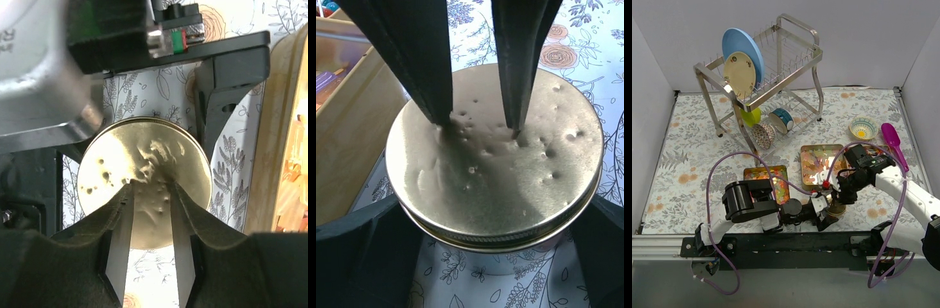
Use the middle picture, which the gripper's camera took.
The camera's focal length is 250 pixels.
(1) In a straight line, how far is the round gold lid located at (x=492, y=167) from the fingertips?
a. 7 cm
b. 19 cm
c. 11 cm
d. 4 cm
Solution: a
